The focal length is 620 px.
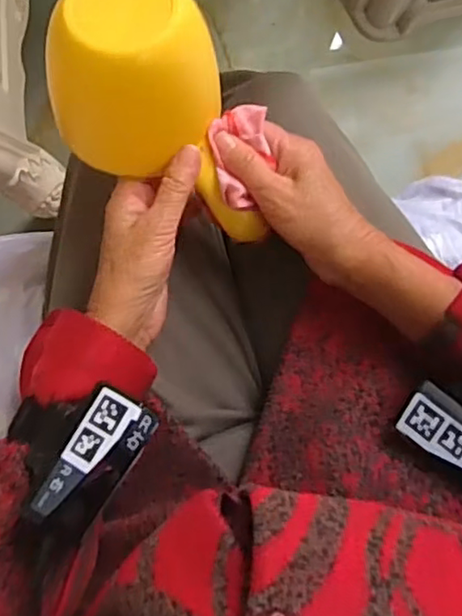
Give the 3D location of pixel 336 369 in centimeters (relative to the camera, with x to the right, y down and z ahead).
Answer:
(6.2, 3.2, 38.7)

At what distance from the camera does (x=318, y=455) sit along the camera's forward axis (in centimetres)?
35.0

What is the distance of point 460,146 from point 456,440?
29.34 inches

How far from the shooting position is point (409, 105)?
955 millimetres

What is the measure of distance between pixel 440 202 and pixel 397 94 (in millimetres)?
461

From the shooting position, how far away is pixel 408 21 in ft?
2.928

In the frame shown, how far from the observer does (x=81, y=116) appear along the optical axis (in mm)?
358

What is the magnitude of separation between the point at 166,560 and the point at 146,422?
6.4 centimetres

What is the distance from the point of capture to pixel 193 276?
0.423 metres

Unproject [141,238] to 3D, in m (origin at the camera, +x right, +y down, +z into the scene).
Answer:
(-0.052, -0.042, 0.350)

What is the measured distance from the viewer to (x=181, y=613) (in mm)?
256

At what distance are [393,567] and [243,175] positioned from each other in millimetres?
213

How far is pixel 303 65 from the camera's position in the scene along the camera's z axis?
969 mm

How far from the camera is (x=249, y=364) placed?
0.428 meters

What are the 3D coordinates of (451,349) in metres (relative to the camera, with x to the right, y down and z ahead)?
(0.113, 0.017, 0.336)

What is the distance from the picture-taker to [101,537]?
0.369 m
